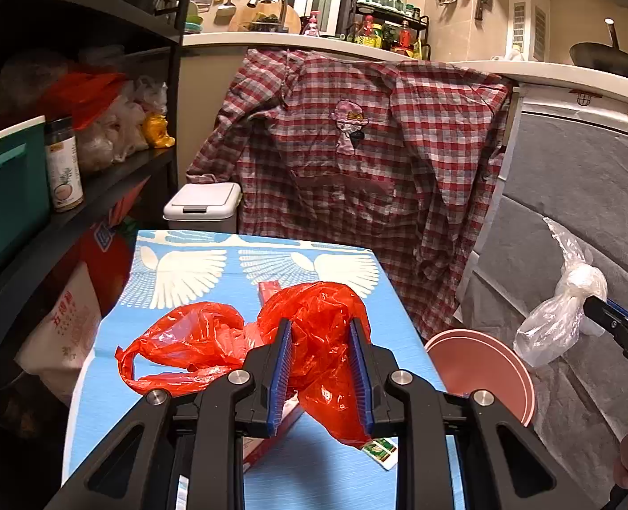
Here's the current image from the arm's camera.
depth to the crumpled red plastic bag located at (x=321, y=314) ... 11.5 cm
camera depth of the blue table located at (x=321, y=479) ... 20.0 cm
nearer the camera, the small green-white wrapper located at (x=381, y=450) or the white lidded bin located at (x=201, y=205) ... the small green-white wrapper
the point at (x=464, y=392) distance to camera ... 50.0 cm
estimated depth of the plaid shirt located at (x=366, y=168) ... 70.8 cm
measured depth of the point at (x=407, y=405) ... 6.6 cm
